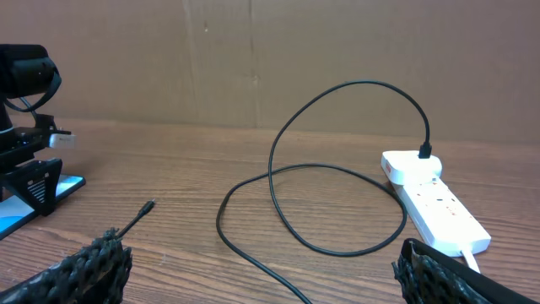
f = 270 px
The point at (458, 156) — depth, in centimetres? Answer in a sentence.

Relative to the camera, the point at (458, 156) sits at a depth of 49.6 centimetres.

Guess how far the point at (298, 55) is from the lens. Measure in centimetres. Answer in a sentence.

Relative to the camera, the point at (298, 55) sits at a depth of 55.7 centimetres.

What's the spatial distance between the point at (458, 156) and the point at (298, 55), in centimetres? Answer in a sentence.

The estimated distance from the point at (298, 55) to the point at (458, 156) is 35.7 centimetres.

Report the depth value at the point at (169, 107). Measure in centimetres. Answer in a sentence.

The camera is separated from the point at (169, 107) by 68.1 centimetres.

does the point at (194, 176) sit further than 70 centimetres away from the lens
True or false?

False.

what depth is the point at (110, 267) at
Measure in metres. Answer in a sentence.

Measured from the camera, the point at (110, 267) is 0.083 metres away.

